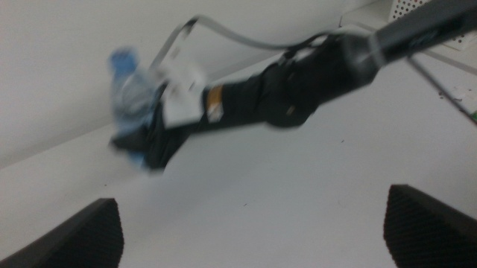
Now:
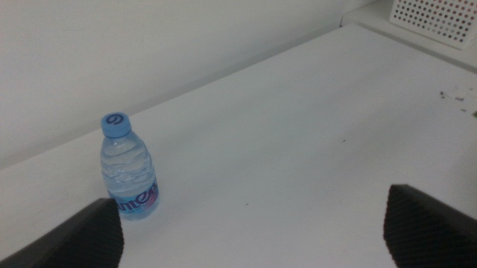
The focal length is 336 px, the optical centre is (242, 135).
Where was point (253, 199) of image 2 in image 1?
[251, 199]
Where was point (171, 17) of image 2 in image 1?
[171, 17]
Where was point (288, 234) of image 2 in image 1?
[287, 233]
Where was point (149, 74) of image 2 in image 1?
hidden
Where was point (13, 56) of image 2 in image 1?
[13, 56]
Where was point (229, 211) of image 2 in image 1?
[228, 211]
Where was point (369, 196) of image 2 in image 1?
[367, 195]
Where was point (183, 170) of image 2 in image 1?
[182, 170]
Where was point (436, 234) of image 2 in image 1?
on the gripper
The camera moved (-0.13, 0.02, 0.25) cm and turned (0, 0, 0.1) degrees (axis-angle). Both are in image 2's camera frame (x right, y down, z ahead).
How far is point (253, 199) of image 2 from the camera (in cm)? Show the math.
Match in image 1: (251, 199)
Lens distortion: small
Without the rotation = (251, 199) rotated by (0, 0, -0.1) degrees = (251, 199)
Shift in x = 251 - 253 = -2 px, too small to triangulate
Estimated depth: about 51.3 cm
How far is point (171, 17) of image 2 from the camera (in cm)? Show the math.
Match in image 1: (171, 17)
Lens distortion: small
Without the rotation = (171, 17) rotated by (0, 0, -0.1) degrees = (171, 17)
Shift in x = 171 - 171 = 0 px, too small to triangulate
Estimated depth: about 63.8 cm
